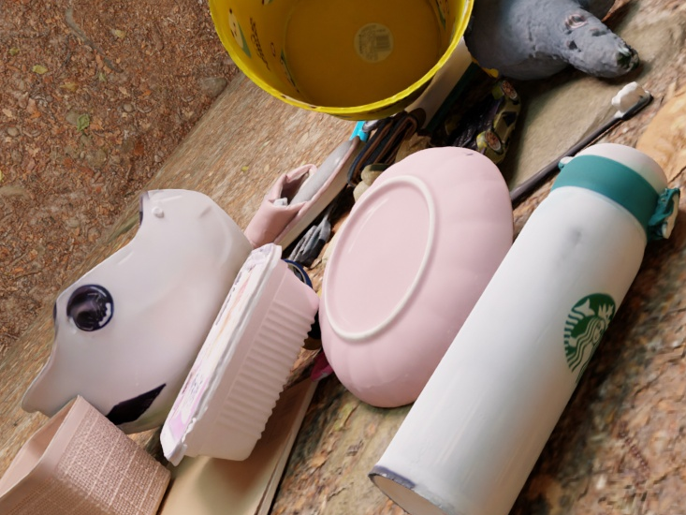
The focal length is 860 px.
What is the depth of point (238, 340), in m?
0.645
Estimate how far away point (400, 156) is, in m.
0.752
